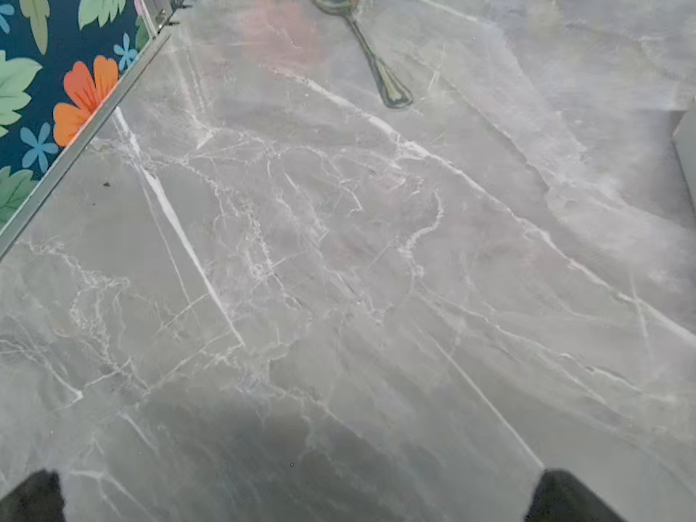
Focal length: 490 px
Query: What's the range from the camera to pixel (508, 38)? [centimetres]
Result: roughly 33.8 cm
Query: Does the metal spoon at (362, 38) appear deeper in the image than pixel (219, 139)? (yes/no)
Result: yes
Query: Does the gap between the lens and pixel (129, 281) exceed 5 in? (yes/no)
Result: yes
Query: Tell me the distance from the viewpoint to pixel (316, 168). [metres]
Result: roughly 0.275 m
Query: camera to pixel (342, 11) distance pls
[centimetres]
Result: roughly 37.5 cm
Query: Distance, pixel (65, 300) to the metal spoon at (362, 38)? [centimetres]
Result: roughly 26.1 cm
